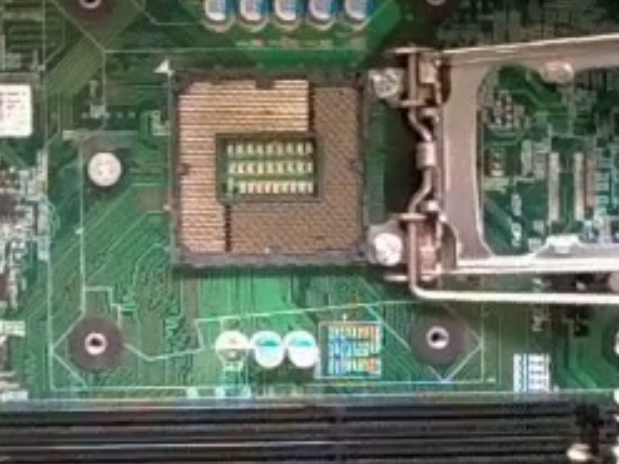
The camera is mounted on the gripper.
Prompt: A speaker who always confuses left and right asks for 'the right one' of the open CPU socket and the raised metal bracket in this picture. Which do they actually want, the raised metal bracket or the open CPU socket?
Response: the open CPU socket

Prompt: If you faced the camera, which of your ears, left or right, would be nearer to the raised metal bracket?
Response: left

